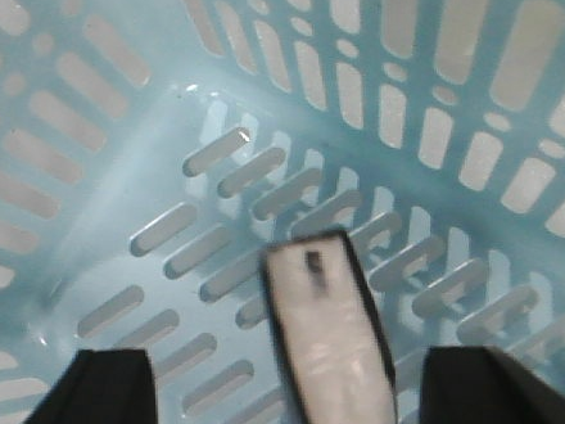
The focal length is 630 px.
How much further from the lens than the tissue near (329, 344) is the basket floor near (188, 253)? Reply in plain English.

Something like 13.1cm.

Estimate depth: the surface at (536, 75). Reply in plain English.

17.8cm, roughly.

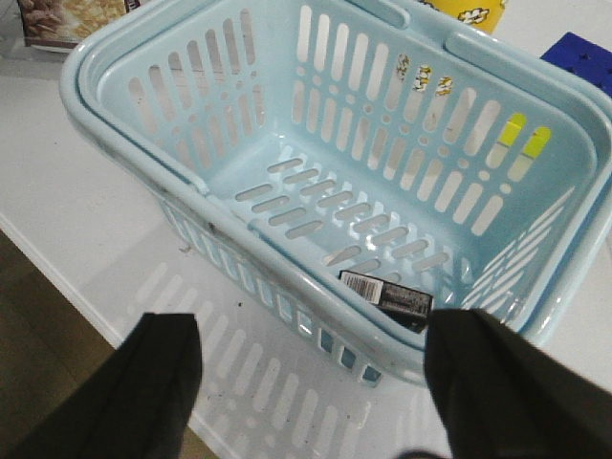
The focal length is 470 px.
How much further from the lens than the surface at (166, 332) is the tissue near (387, 299)? Reply in plain English.

Something like 24.7cm.

Estimate depth: the surface at (502, 171). Reply in plain English.

36.4cm, roughly.

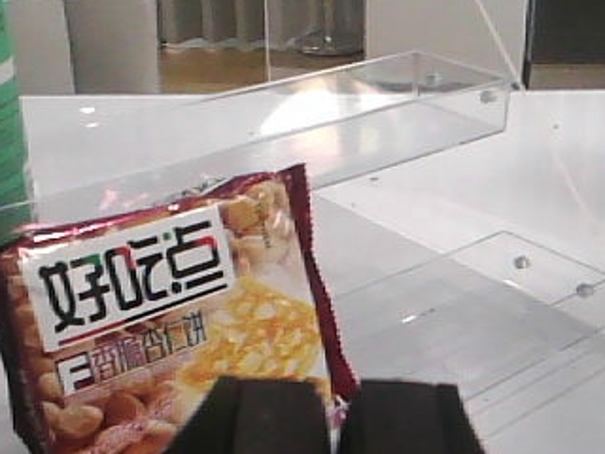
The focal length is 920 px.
How much further from the lens than the dark red snack packet near (167, 335) is the surface at (435, 296)? Reply in plain English.

Something like 20.0cm.

Estimate depth: the surface at (265, 401). Reply in plain English.

10.9cm, roughly.

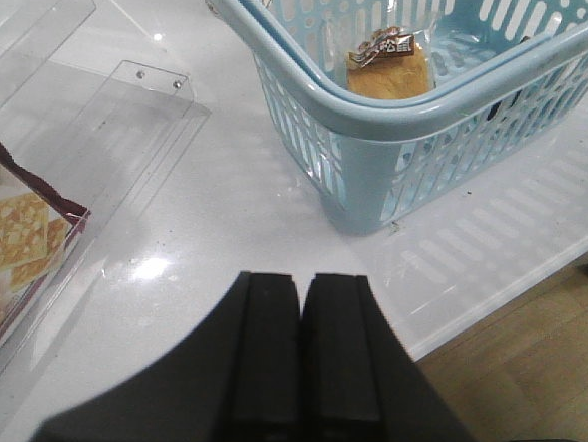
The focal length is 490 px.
Estimate depth: the bread near (388, 72). Reply in plain English.

43.7cm, roughly.

